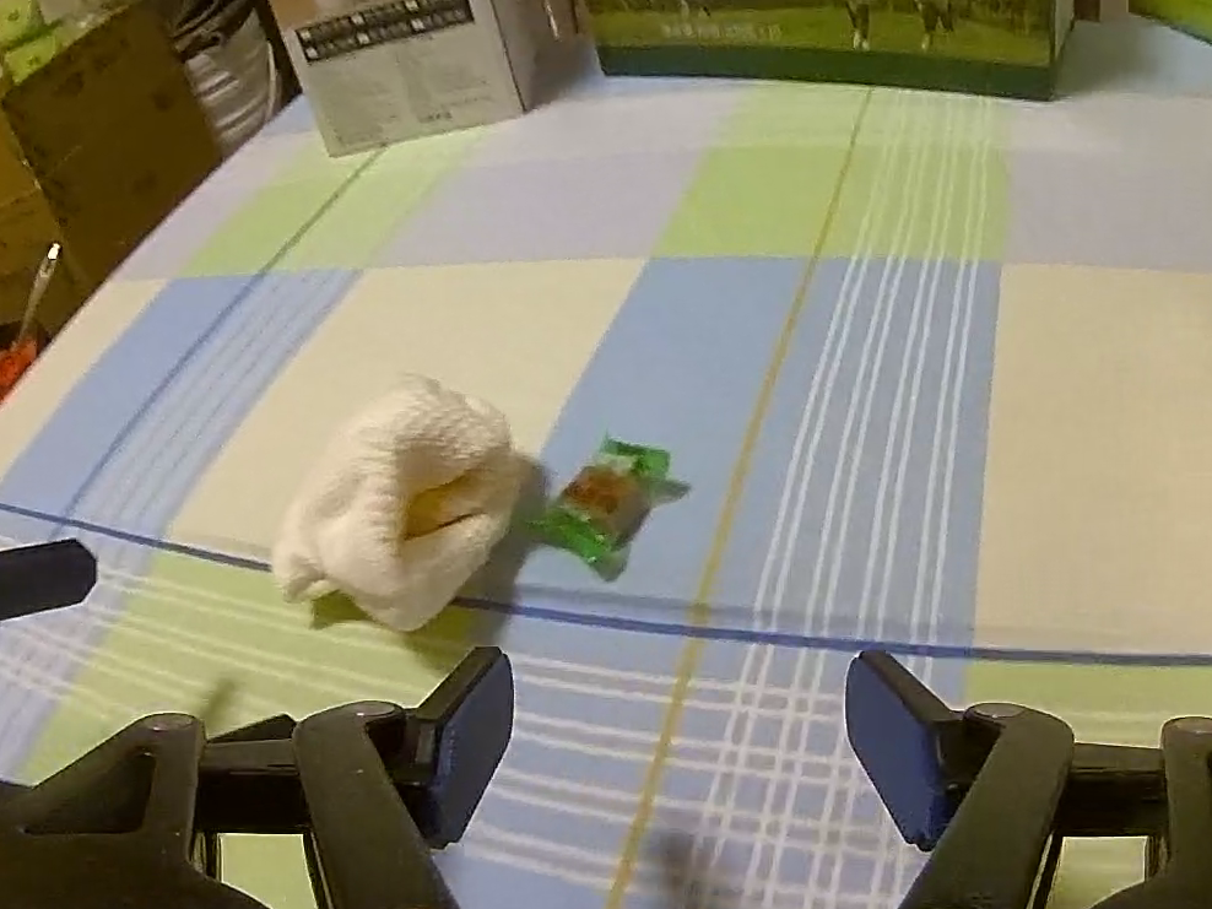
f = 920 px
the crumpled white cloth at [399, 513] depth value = 9.5 inches
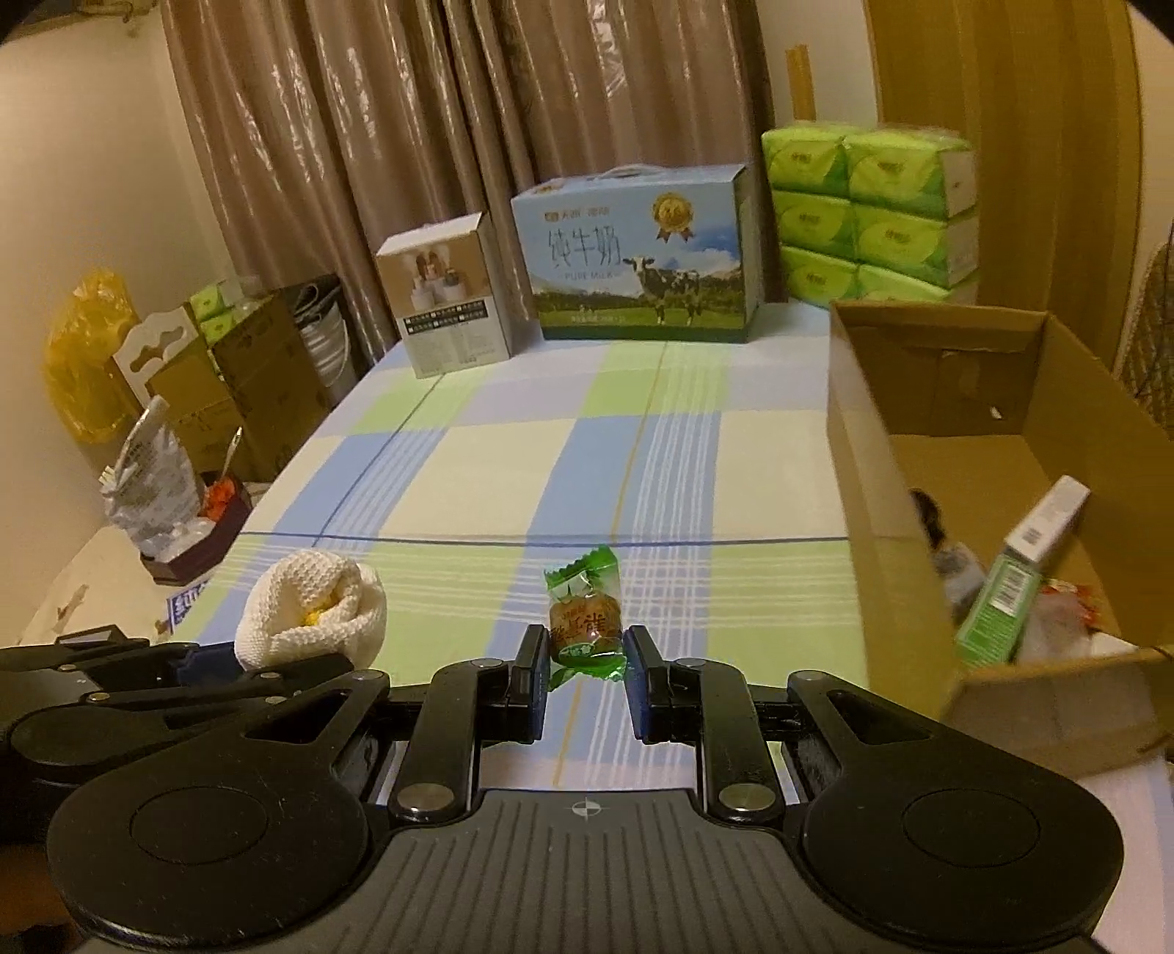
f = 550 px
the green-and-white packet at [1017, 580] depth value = 9.6 inches
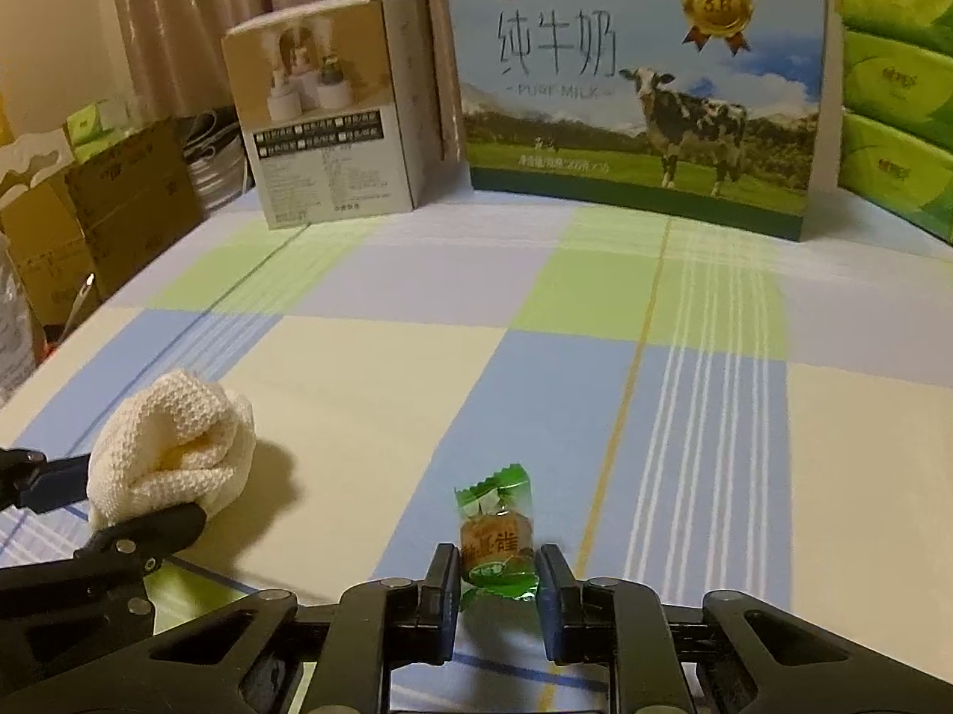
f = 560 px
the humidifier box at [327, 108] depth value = 14.5 inches
